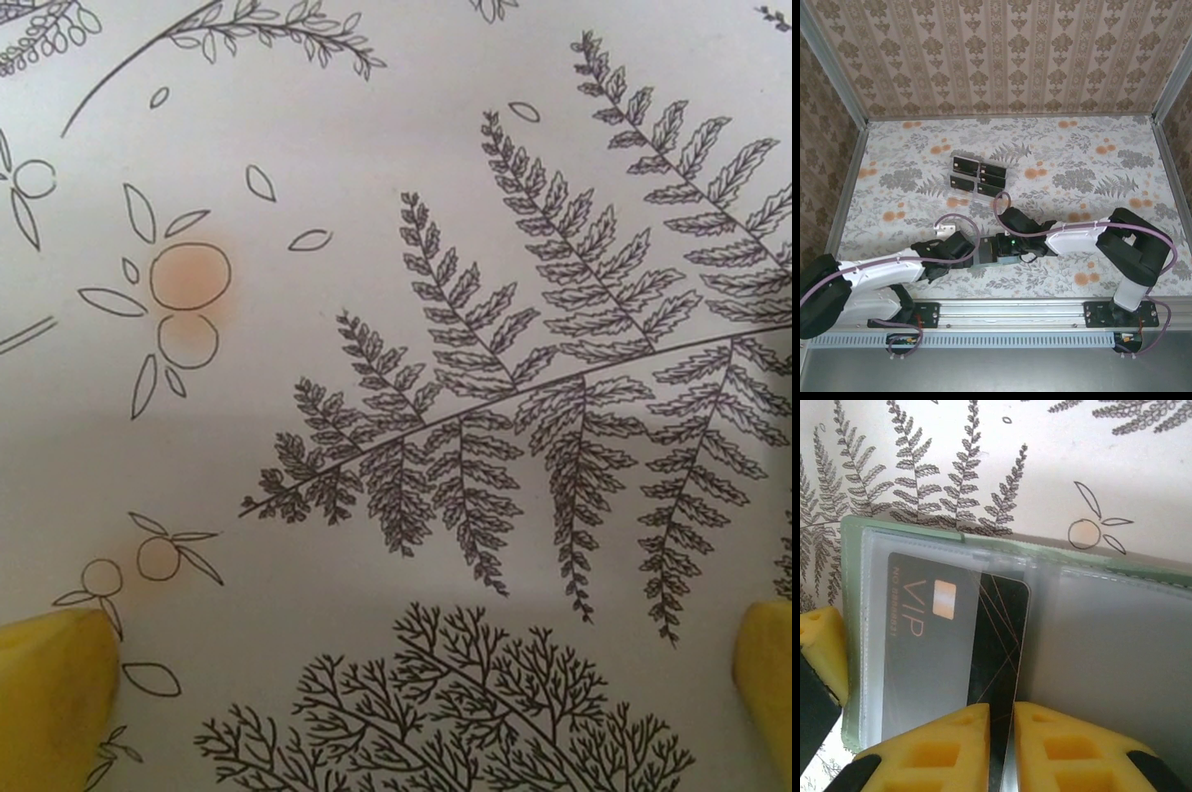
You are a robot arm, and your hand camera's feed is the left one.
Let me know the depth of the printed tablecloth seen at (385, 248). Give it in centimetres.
9.9 centimetres
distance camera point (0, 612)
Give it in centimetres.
9.9 centimetres
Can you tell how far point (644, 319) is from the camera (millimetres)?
95 millimetres
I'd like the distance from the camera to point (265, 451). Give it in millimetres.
98 millimetres
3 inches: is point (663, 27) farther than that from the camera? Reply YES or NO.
YES
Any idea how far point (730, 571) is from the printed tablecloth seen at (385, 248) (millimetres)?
70 millimetres
